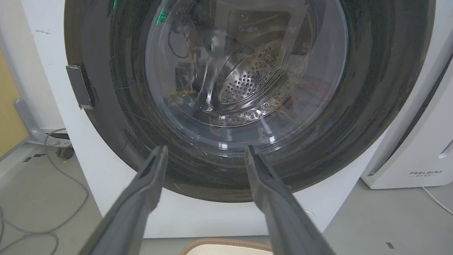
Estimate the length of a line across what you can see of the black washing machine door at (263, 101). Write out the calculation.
Physical span ≈ 48.6 cm
Opposite edges: (77, 101), (405, 101)
Span in pixels = 405 - 77 = 328 px
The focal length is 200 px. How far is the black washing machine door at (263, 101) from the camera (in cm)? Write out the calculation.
Depth = focal length · physical span / span in pixels = 200 · 48.6 / 328 = 29.6 cm
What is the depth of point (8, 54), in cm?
74.1
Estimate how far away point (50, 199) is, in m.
0.693
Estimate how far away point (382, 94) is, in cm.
28.5
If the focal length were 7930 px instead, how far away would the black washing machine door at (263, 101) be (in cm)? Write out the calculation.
Depth = focal length · physical span / span in pixels = 7930 · 48.6 / 328 = 1175.0 cm
